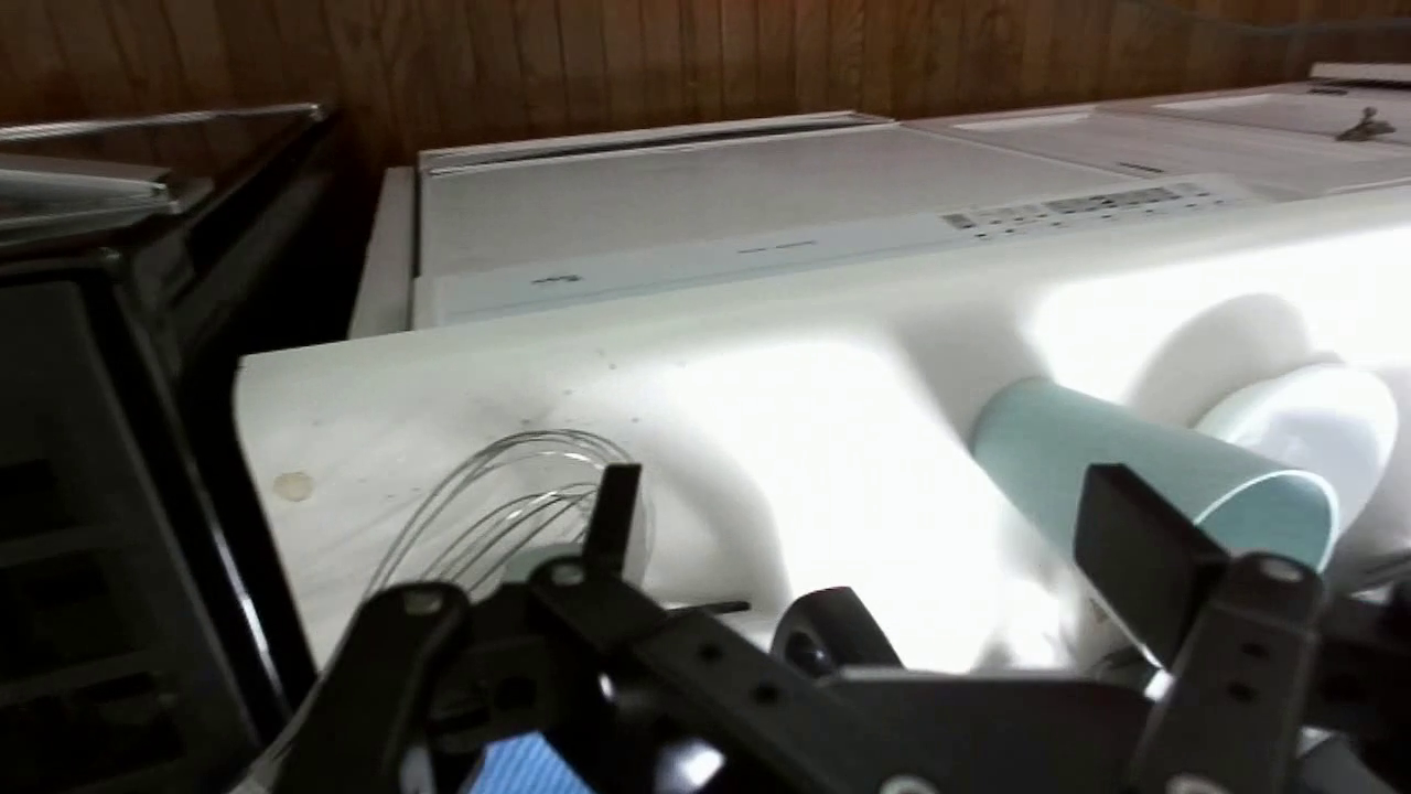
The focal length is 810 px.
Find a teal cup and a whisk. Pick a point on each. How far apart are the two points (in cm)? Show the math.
Teal cup: at (1051, 431), depth ≈ 36.1 cm
Whisk: at (560, 459), depth ≈ 33.2 cm
Gap across the image ≈ 21.4 cm
Depth gap = 36.1 - 33.2 = 2.9 cm
Distance = sqrt(gap across the image^2 + depth gap^2) = sqrt(21.4^2 + 2.9^2) = 21.6 cm
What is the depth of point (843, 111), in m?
1.30
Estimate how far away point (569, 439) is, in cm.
32.9
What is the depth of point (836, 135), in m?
1.03
